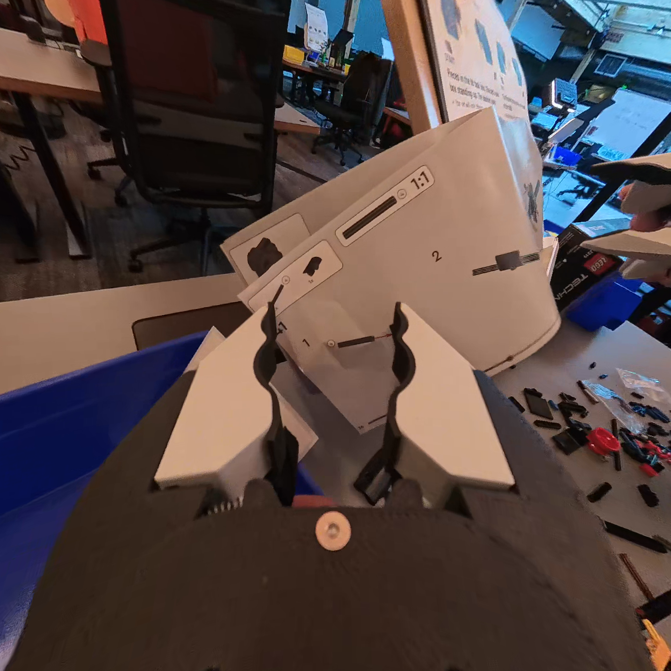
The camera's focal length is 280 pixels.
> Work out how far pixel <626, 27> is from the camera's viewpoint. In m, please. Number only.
4.466
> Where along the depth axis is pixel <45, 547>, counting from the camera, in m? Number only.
0.185
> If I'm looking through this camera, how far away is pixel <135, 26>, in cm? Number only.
70.6
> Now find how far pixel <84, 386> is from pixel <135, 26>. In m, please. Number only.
1.026
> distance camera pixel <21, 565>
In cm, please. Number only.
17.7
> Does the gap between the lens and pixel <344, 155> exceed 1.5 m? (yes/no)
Yes
